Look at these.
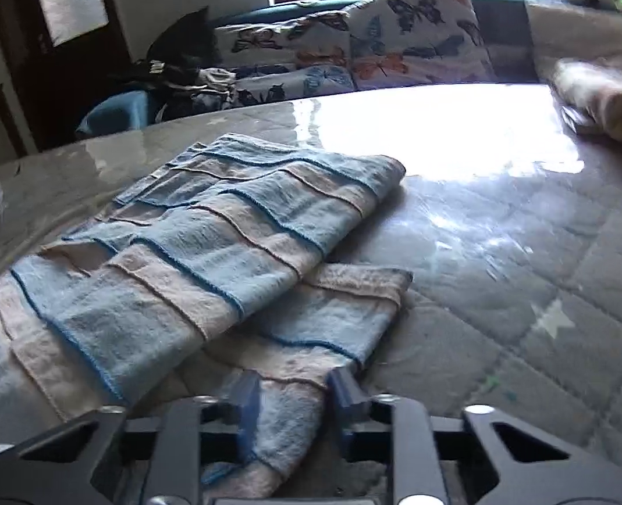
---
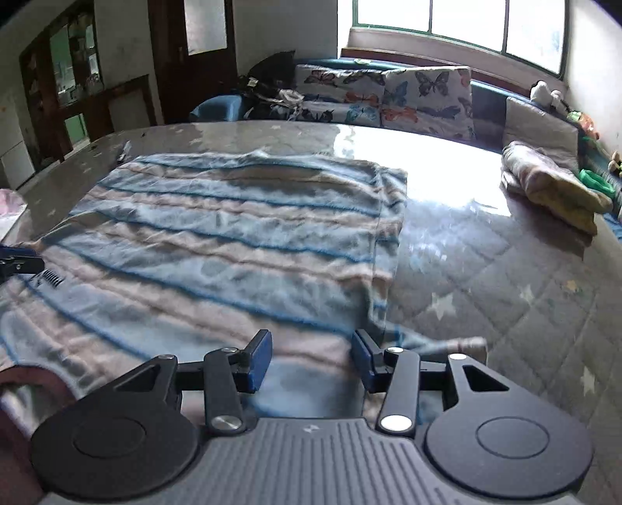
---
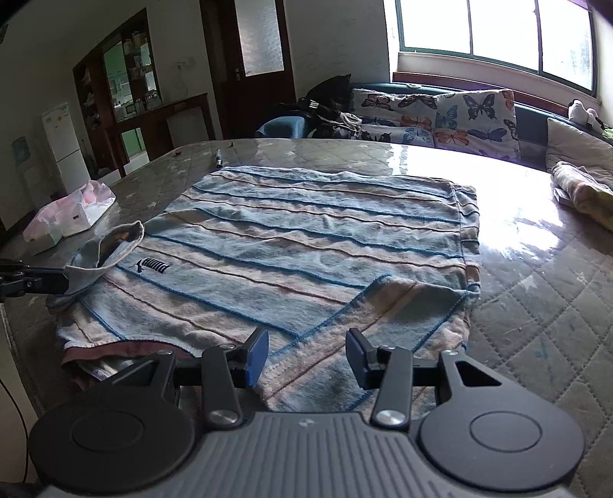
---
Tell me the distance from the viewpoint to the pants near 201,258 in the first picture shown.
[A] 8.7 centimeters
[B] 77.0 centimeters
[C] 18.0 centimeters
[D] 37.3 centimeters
[C] 18.0 centimeters
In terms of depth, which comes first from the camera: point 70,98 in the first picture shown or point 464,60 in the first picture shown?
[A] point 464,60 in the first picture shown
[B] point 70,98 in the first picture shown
[A] point 464,60 in the first picture shown
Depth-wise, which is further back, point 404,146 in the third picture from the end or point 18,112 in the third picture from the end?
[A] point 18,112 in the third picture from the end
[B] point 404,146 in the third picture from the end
[A] point 18,112 in the third picture from the end
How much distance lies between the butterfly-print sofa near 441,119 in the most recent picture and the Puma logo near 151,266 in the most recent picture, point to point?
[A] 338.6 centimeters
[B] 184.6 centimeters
[B] 184.6 centimeters
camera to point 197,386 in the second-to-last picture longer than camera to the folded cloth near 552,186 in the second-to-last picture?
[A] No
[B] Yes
[A] No
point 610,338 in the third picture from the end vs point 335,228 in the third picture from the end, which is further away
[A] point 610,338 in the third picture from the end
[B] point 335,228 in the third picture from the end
[B] point 335,228 in the third picture from the end
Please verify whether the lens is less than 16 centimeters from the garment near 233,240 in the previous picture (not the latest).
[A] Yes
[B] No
[B] No
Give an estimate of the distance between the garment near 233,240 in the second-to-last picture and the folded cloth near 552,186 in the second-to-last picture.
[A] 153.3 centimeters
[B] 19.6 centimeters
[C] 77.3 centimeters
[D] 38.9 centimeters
[D] 38.9 centimeters
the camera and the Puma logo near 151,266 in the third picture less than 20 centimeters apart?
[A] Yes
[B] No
[B] No
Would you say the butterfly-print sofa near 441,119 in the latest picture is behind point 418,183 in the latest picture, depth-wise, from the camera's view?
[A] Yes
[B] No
[A] Yes
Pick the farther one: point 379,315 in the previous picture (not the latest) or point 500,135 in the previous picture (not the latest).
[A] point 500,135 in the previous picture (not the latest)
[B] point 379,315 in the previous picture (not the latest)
[A] point 500,135 in the previous picture (not the latest)
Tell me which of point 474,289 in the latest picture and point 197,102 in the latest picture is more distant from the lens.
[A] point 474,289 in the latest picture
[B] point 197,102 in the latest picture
[B] point 197,102 in the latest picture
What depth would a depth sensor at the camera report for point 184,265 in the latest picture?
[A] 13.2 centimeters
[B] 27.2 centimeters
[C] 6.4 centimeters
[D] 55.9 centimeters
[B] 27.2 centimeters
